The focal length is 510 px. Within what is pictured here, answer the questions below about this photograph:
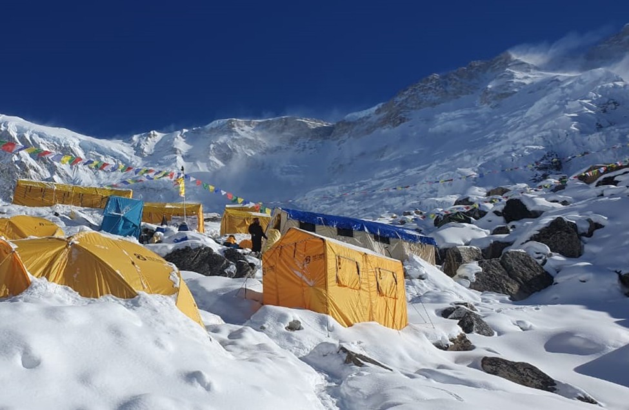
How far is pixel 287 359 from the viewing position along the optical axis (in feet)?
25.8

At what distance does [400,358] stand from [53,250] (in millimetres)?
6562

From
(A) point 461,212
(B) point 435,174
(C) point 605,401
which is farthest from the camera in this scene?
(B) point 435,174

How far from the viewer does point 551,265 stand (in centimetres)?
2294

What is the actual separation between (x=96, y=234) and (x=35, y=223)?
39.7 ft

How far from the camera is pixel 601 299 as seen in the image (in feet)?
63.3

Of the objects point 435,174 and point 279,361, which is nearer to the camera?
point 279,361

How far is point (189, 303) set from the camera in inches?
360

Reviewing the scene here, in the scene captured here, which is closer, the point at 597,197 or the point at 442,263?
the point at 442,263

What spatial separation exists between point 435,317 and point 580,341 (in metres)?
3.70

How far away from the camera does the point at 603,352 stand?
1253 centimetres

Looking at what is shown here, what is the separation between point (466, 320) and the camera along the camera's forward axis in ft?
46.3

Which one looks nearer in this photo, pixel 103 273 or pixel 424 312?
pixel 103 273

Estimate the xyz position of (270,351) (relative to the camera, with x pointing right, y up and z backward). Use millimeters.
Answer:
(-707, -2361, -8164)

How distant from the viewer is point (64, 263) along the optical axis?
816 centimetres

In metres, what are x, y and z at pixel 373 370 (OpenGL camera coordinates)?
(0.92, -2.55, -7.81)

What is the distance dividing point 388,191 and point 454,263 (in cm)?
5303

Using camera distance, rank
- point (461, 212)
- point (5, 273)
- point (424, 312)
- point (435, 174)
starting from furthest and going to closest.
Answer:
point (435, 174)
point (461, 212)
point (424, 312)
point (5, 273)

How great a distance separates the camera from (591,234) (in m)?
25.6

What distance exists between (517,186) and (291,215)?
38.0 metres

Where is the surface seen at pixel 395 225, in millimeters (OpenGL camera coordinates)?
(6867, -1703, -43125)

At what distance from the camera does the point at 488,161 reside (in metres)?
75.1

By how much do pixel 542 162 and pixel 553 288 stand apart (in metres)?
55.0
